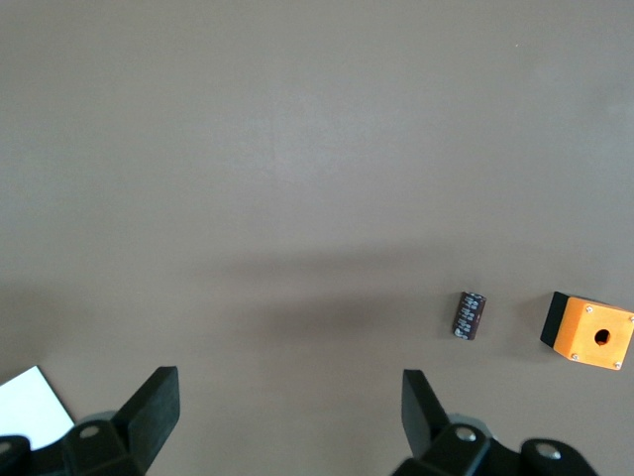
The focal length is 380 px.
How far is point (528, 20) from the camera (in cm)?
49.6
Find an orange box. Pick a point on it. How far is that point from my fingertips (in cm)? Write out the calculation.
Where the fingertips would meet: at (294, 379), depth ≈ 16.4 cm
Orange box: at (588, 331), depth ≈ 48.8 cm
Forward = object depth - fingertip depth = 48.8 - 16.4 = 32.4 cm
Right of the fingertips ≈ 35.7 cm
Down from the fingertips ≈ 5.9 cm
Distance = sqrt(forward^2 + right^2 + down^2) = sqrt(32.4^2 + 35.7^2 + 5.9^2) = 48.6 cm
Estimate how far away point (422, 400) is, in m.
0.123
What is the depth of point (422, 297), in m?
0.544
